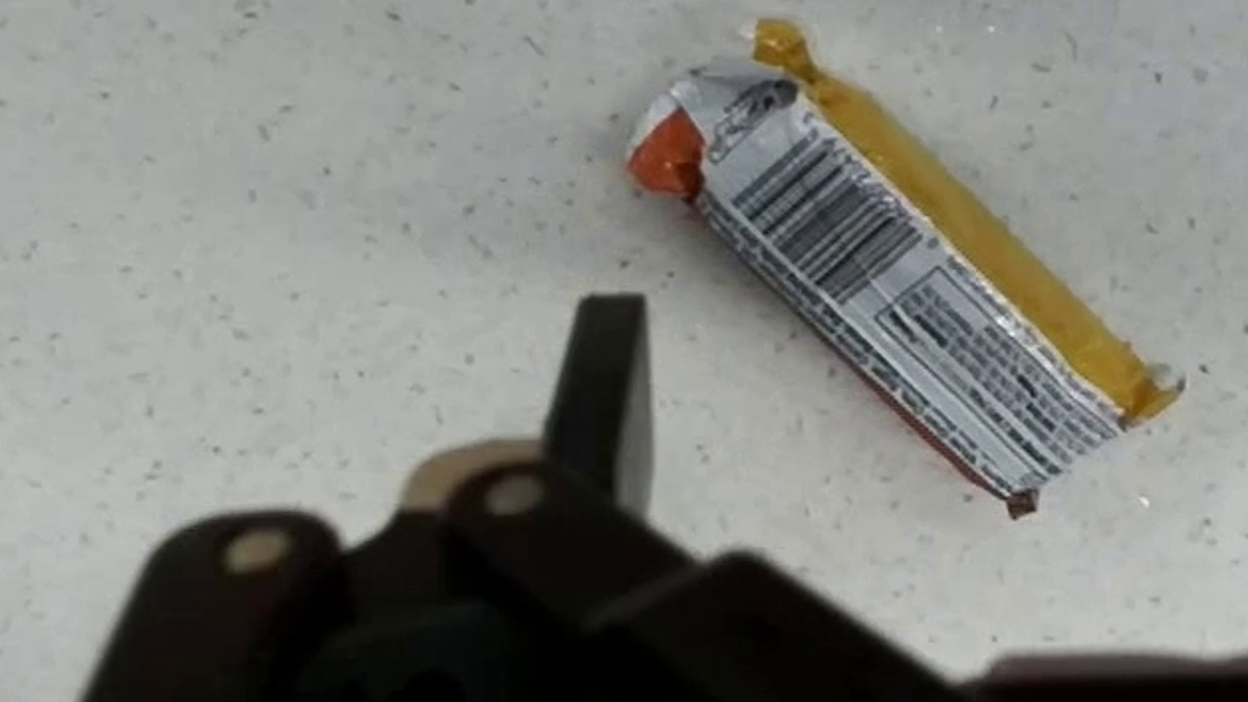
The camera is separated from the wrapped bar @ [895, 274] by 11 in.
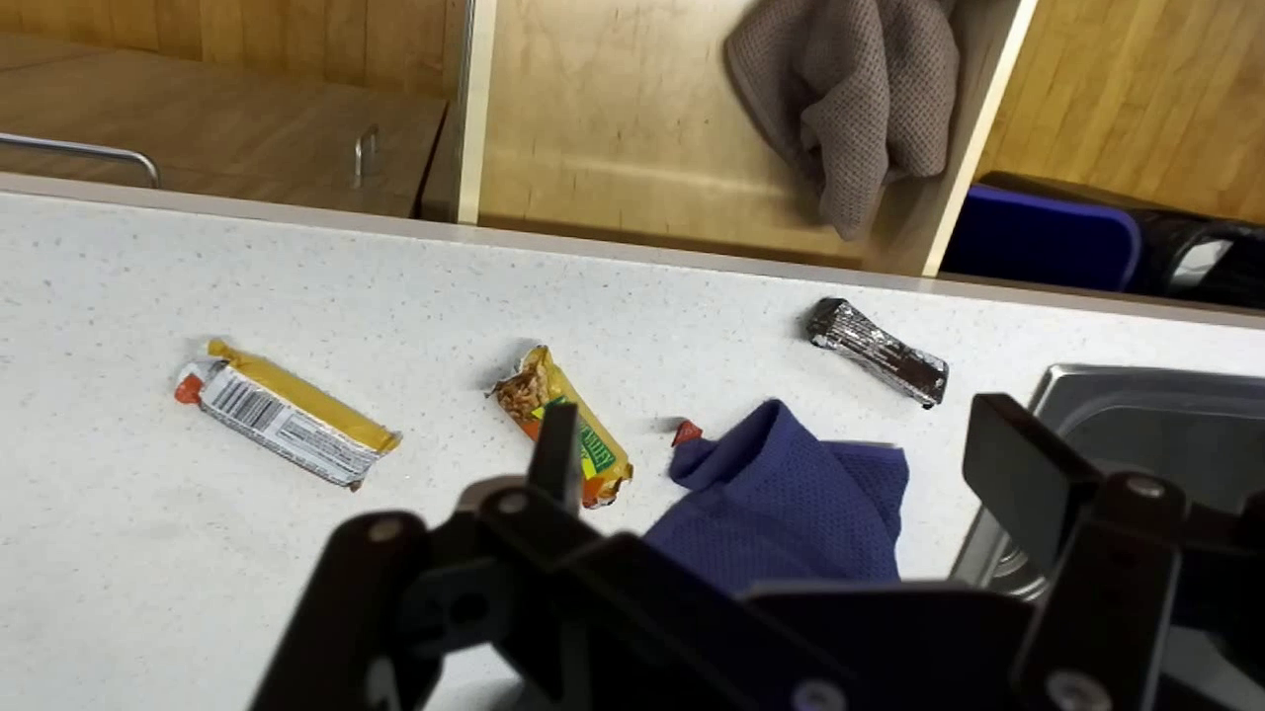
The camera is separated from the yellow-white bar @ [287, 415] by 17 in.
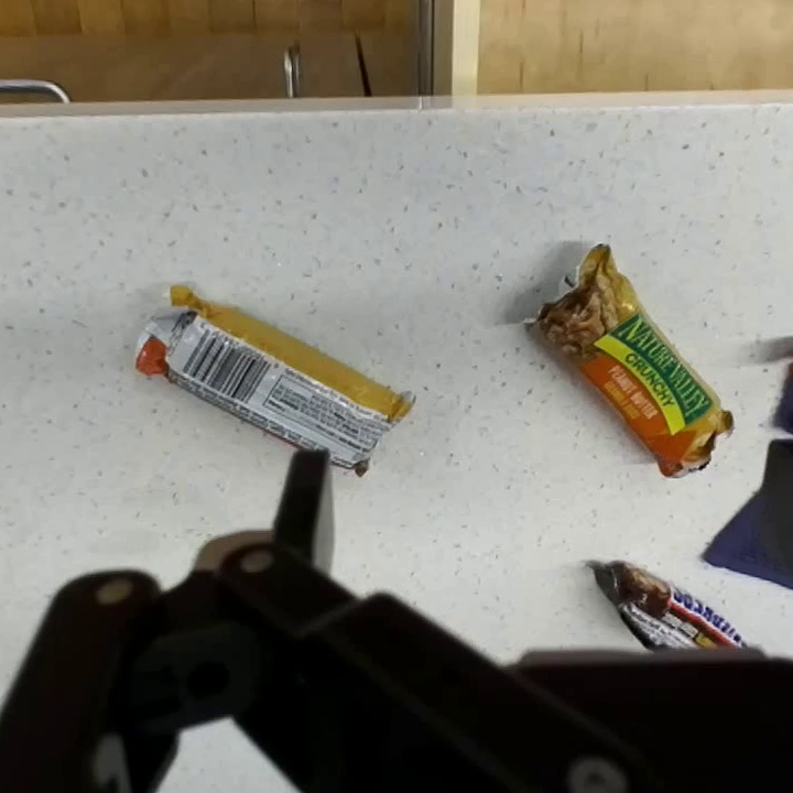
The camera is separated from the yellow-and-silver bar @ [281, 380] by 14 in.
